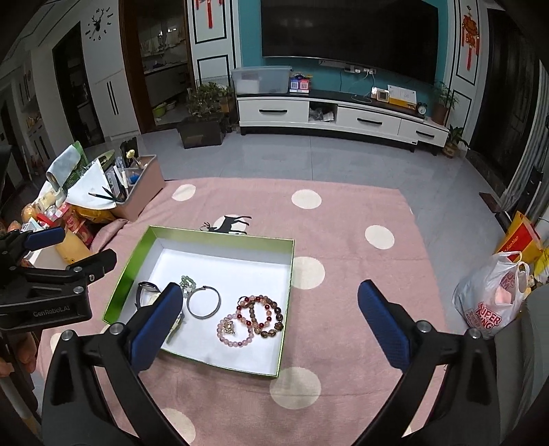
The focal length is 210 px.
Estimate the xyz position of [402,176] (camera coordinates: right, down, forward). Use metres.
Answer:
(0.992, -0.351, 1.353)

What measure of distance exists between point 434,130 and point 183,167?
225.9 cm

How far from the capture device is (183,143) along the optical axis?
5.475ft

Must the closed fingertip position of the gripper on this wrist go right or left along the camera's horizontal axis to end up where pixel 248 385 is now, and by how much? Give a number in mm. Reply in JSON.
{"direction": "left", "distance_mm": 34}

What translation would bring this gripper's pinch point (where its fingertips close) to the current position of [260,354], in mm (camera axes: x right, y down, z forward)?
(-17, 156, 138)

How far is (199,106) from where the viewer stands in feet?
5.423

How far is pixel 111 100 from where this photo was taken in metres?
1.748

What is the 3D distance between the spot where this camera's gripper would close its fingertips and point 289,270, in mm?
245

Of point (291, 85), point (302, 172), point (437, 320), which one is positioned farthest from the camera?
point (291, 85)

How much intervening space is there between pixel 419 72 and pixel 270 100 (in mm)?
1479

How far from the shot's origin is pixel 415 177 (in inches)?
53.30

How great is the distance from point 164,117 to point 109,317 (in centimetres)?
316.0

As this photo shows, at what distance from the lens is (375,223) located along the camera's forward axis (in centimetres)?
44.0

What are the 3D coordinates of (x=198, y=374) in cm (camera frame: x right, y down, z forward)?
(-10.9, 22.7, 24.2)

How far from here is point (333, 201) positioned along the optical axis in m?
0.496

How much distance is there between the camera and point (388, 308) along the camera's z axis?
0.079 metres

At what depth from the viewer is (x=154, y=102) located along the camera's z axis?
2.335 metres

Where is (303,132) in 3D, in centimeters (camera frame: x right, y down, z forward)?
(28.3, -80.1, 174.6)

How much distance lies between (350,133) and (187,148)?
4.787ft

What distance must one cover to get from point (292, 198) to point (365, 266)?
23.7 centimetres

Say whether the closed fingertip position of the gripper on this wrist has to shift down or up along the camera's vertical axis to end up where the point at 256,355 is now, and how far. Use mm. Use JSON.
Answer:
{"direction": "down", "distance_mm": 159}

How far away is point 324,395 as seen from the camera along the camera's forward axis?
8.58 inches

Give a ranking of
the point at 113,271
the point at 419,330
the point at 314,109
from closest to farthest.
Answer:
the point at 419,330 < the point at 113,271 < the point at 314,109

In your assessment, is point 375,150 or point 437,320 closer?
point 437,320

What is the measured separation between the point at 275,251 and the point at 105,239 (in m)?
0.424

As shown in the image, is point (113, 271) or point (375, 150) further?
point (375, 150)
